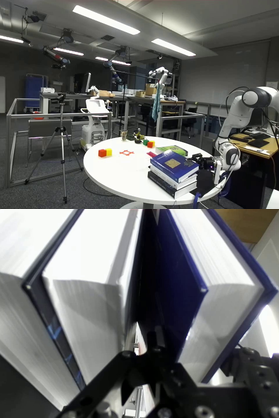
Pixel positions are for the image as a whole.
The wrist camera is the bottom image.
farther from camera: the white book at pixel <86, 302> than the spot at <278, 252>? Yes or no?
no
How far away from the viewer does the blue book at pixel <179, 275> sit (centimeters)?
11.1
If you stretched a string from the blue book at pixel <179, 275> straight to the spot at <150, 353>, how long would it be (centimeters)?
4.6
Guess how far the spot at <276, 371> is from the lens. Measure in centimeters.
11.3
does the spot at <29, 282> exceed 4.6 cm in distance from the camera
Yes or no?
yes
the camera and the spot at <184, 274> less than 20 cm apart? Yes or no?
yes
